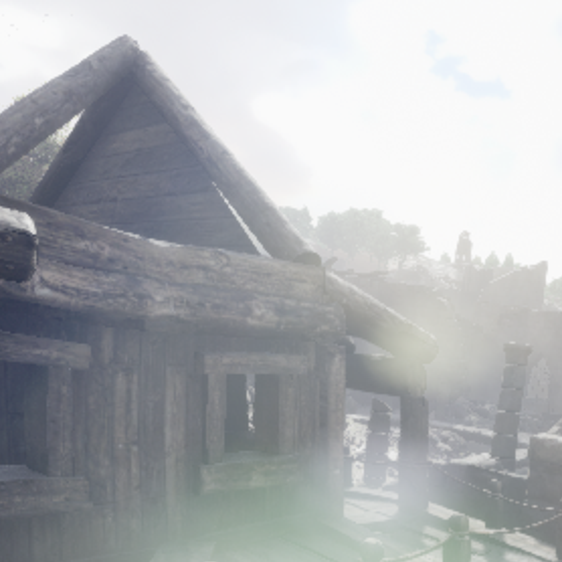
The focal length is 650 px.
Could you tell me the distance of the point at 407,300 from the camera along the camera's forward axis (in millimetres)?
35997

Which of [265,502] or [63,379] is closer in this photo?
[63,379]

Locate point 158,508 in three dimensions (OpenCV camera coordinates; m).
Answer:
(-1.15, 2.18, 6.19)

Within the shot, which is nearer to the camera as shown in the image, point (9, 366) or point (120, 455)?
point (120, 455)

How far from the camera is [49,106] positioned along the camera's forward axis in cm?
914

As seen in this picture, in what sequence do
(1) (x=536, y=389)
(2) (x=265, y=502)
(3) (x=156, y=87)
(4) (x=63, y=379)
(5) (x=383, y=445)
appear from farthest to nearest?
(1) (x=536, y=389) → (5) (x=383, y=445) → (3) (x=156, y=87) → (2) (x=265, y=502) → (4) (x=63, y=379)

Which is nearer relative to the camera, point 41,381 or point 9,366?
point 41,381

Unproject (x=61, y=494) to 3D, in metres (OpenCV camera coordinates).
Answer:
(-1.80, 1.81, 5.60)

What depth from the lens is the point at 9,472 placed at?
5.62 metres

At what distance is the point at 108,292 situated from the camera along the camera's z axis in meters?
5.96

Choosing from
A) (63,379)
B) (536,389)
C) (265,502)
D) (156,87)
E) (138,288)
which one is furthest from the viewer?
(536,389)

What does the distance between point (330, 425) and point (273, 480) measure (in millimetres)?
1004

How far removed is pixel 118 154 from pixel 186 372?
18.8 ft

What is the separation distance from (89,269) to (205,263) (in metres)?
1.13

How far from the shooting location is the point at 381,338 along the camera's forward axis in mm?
8616

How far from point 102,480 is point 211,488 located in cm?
105

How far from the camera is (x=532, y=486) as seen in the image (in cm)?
925

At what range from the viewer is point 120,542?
5.92 m

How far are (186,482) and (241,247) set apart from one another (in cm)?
314

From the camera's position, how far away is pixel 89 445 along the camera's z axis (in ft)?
19.4

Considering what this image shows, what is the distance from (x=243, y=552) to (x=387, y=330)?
3.42 metres

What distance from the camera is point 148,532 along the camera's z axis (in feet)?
20.0

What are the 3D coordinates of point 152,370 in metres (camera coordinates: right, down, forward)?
(-1.15, 0.88, 6.30)
